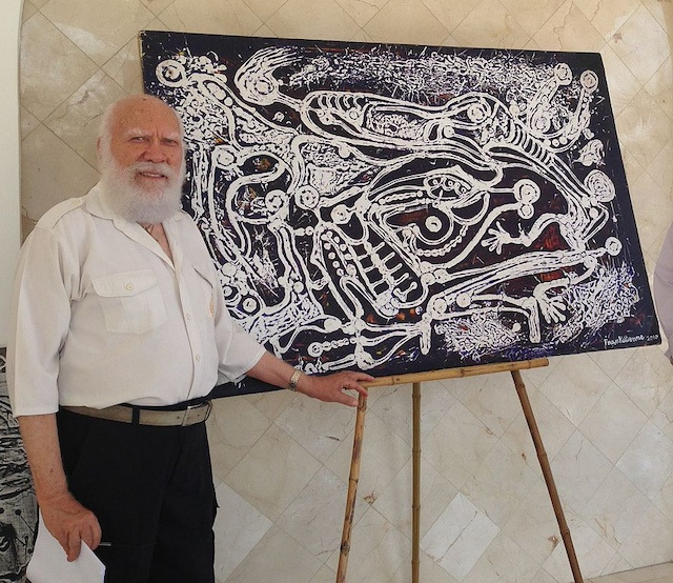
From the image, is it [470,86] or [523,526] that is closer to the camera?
[470,86]

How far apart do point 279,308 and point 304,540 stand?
1000mm

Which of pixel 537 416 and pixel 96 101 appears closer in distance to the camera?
pixel 96 101

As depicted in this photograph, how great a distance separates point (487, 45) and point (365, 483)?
1.77m

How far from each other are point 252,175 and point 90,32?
740 mm

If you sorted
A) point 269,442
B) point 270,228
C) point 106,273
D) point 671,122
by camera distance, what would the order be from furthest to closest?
point 671,122 → point 269,442 → point 270,228 → point 106,273

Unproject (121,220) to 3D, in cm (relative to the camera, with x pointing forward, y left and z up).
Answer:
(179, 56, 18)

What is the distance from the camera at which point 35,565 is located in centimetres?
165

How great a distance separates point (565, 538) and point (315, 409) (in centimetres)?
96

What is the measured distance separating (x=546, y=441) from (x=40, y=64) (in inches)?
92.5

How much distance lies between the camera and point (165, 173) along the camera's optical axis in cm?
183

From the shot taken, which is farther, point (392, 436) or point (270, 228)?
point (392, 436)

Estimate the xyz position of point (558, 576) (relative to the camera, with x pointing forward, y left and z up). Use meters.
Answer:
(2.91, -0.94, -1.20)

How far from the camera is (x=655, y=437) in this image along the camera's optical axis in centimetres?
305

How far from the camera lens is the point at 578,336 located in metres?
2.30

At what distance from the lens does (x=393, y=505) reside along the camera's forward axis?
2.67 m

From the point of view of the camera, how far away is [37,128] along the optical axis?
2162 millimetres

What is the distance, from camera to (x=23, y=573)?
200 centimetres

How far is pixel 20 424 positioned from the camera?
162cm

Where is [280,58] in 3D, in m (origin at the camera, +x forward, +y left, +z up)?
(2.12, 0.17, 0.71)

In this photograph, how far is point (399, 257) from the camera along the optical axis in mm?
2170

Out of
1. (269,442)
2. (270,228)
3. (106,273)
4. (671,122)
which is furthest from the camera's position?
(671,122)

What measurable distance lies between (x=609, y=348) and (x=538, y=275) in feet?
1.14
